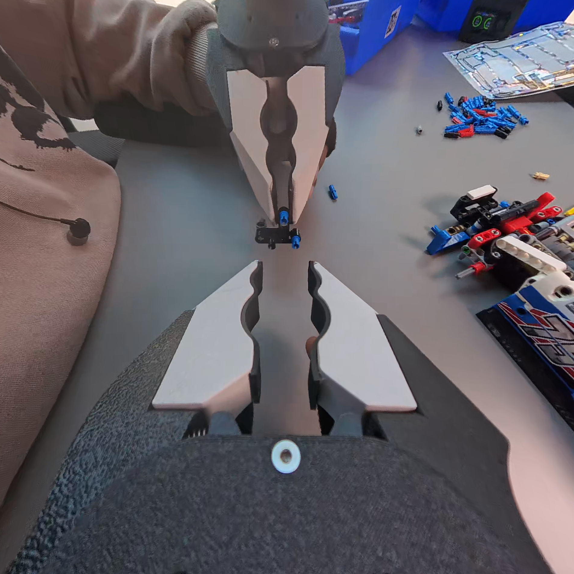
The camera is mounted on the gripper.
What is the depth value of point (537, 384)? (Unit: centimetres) 15.7 centimetres.
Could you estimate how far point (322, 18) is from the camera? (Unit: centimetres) 15.6 centimetres.
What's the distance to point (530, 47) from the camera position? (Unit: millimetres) 364 millimetres.
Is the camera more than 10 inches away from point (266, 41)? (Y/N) N.
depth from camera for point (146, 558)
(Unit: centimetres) 3.8 centimetres.
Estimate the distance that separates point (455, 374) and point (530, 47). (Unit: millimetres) 530 millimetres.
